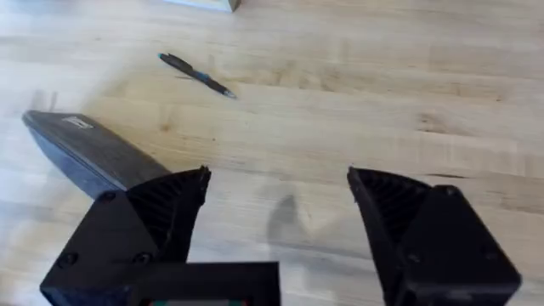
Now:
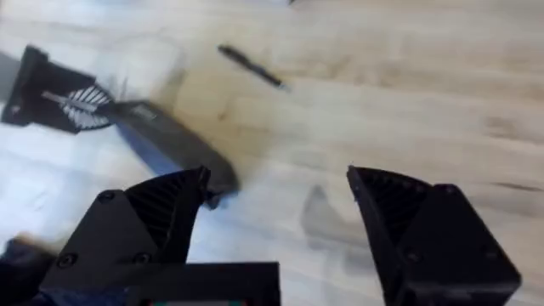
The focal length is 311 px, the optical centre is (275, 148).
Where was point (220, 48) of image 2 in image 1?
[161, 56]
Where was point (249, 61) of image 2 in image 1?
[192, 69]
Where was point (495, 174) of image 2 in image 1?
[431, 166]
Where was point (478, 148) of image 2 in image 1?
[414, 143]
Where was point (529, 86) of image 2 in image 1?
[452, 85]
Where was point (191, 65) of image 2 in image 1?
[130, 76]
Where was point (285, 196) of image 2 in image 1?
[236, 204]
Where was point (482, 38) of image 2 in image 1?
[409, 44]
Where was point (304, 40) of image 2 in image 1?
[247, 48]
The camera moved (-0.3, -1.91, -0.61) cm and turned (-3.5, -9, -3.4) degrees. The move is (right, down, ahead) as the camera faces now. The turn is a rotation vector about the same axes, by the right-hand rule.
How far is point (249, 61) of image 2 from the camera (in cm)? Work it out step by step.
Match in image 1: (192, 69)
Lens distortion: small
With the camera's turn undone = (192, 69) rotated by (3.5, 9, 3.4) degrees = (247, 48)
Shift in y = 48 - 61 = -13 px
Pixels from centre = 48 - 148 = -100 px
Depth = (focal length * move down - pixels from centre * move ahead) / shift = (311 * (-1.91) - (-100) * (-0.61)) / (-13) = (-594.01 - 61) / (-13) = -655.01 / (-13) = 50.4 cm
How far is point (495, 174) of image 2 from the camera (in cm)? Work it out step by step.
Match in image 1: (431, 166)
Lens distortion: small
With the camera's turn undone = (431, 166) rotated by (3.5, 9, 3.4) degrees = (496, 159)
Shift in y = 159 - 174 = -15 px
Pixels from centre = 159 - 148 = 11 px
Depth = (focal length * move down - pixels from centre * move ahead) / shift = (311 * (-1.91) - 11 * (-0.61)) / (-15) = (-594.01 - (-6.71)) / (-15) = -587.3 / (-15) = 39.2 cm
